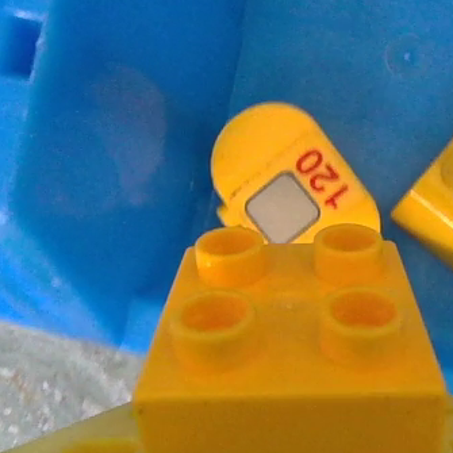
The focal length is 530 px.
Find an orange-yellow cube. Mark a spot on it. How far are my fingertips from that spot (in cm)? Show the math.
Where the fingertips would meet: at (297, 411), depth ≈ 9.3 cm
Orange-yellow cube: at (291, 394), depth ≈ 5.3 cm
Ahead = object depth − fingertip depth = 5.3 − 9.3 = -4.0 cm
Right of the fingertips ≈ -0.1 cm
Down from the fingertips ≈ -1.7 cm
Straight-line distance = √(ahead² + right² + down²) = √((-4.0)² + (-0.1)² + (-1.7)²) = 4.3 cm
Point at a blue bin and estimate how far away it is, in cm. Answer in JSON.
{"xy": [114, 20], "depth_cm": 11.8}
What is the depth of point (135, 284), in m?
0.153
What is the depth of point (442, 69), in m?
0.192
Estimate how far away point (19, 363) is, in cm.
21.3
